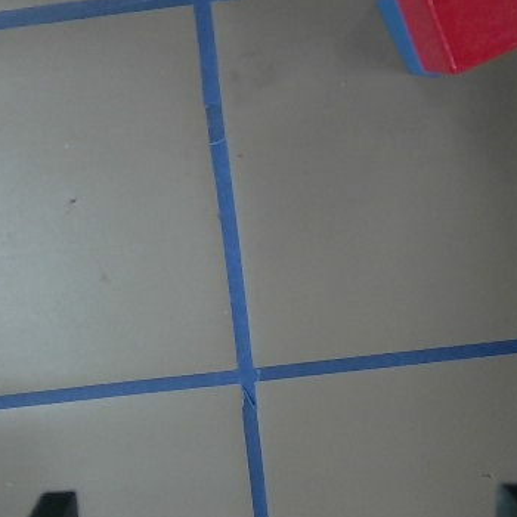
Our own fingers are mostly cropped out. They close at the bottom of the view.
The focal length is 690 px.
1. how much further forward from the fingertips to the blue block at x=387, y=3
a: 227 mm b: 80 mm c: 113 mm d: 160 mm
a
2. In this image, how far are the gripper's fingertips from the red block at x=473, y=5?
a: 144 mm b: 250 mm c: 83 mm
b
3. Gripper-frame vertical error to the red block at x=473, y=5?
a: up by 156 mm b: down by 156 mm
a
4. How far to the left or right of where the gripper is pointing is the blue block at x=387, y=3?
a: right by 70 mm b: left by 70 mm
a
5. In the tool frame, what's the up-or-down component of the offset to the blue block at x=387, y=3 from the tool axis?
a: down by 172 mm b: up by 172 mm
b
